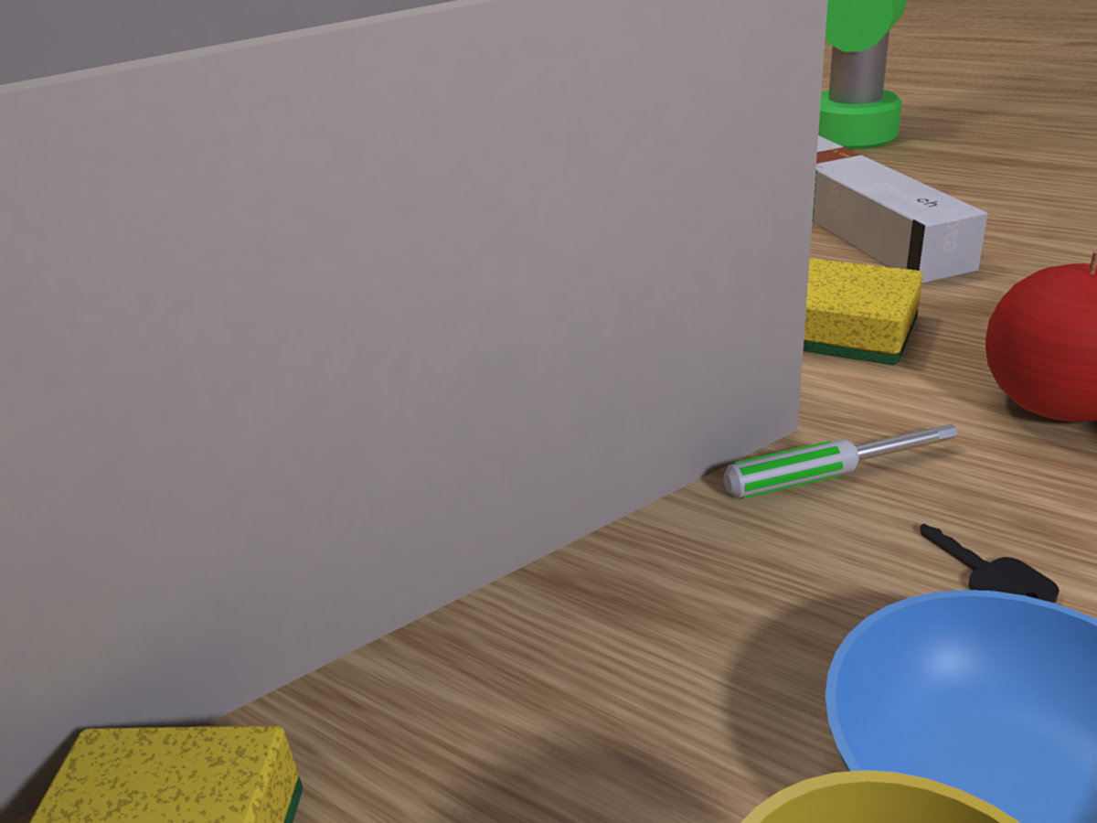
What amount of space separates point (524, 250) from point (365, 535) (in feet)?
0.39

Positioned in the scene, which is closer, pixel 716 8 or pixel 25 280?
pixel 25 280

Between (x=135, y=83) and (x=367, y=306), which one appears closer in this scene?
(x=135, y=83)

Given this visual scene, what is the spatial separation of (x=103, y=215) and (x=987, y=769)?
0.31m

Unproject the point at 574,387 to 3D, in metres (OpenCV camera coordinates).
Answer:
(0.010, -0.010, 0.377)

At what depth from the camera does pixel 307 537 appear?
1.101 ft

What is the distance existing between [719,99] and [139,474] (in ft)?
0.79

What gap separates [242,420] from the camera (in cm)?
30.3

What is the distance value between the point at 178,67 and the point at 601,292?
169mm

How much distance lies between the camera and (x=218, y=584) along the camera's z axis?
1.061 feet

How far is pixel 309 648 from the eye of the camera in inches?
14.04

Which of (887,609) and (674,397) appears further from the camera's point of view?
(674,397)

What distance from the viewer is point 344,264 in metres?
0.30

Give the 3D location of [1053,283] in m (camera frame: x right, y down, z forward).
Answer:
(0.229, -0.058, 0.435)

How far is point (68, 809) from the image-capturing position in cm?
28.1

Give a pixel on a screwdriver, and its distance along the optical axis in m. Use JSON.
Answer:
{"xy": [819, 462], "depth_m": 0.427}

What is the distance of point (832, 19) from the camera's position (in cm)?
78.8

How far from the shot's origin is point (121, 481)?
28.9cm

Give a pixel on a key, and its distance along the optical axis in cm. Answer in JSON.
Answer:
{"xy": [995, 571], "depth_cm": 37.4}
